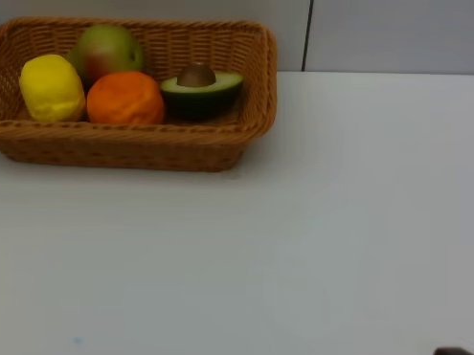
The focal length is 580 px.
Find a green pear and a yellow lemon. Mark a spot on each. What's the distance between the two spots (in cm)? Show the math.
Green pear: at (106, 50), depth ≈ 56.7 cm
Yellow lemon: at (49, 81), depth ≈ 54.7 cm
Gap across the image ≈ 6.3 cm
Depth gap = 56.7 - 54.7 = 2.0 cm
Straight-line distance = sqrt(gap across the image^2 + depth gap^2) = sqrt(6.3^2 + 2.0^2) = 6.6 cm
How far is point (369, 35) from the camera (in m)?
0.634
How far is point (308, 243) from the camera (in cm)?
49.6
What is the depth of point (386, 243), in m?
0.493
